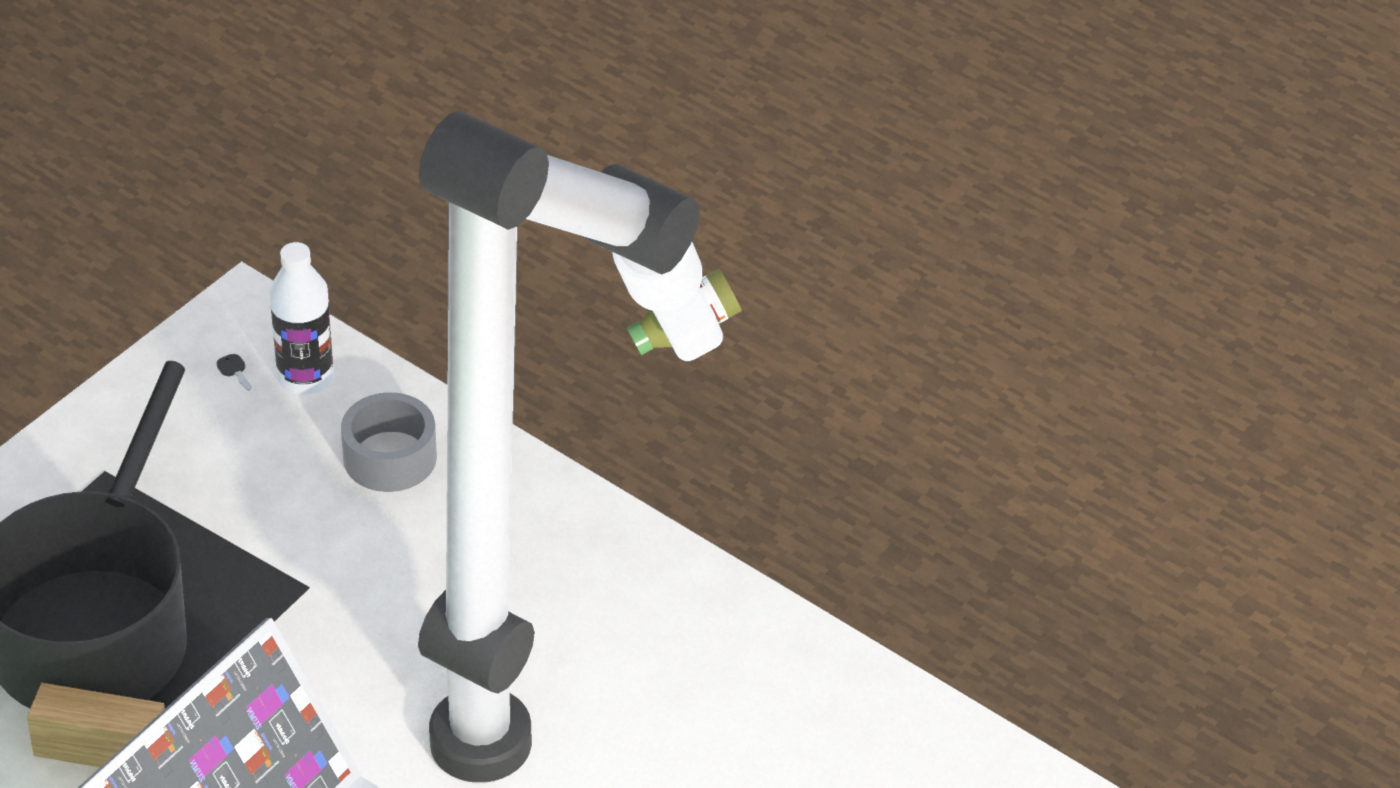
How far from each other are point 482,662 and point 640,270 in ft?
1.297

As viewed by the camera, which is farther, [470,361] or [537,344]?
[537,344]

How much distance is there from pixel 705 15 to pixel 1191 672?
1.440 metres

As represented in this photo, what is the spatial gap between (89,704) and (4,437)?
1.576 m

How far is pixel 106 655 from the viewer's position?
12.192 feet

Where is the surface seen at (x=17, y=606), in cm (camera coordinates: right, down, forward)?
(-68.1, 21.2, 387.3)

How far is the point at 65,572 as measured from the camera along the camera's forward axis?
12.797 feet

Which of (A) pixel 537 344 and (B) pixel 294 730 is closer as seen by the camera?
(B) pixel 294 730

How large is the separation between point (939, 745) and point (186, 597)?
770 millimetres

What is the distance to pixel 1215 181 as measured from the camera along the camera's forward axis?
562.3cm

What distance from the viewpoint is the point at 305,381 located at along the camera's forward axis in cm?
408.1

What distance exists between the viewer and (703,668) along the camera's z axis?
3835 mm

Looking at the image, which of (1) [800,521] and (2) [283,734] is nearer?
(2) [283,734]

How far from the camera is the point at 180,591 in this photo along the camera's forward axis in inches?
148.73

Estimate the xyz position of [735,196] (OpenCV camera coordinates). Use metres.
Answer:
(0.051, -0.285, 5.588)

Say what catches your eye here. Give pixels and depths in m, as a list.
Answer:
- block (85, 723): 3.698 m

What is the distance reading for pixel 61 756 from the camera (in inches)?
147.10

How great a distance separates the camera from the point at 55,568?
3.891 meters
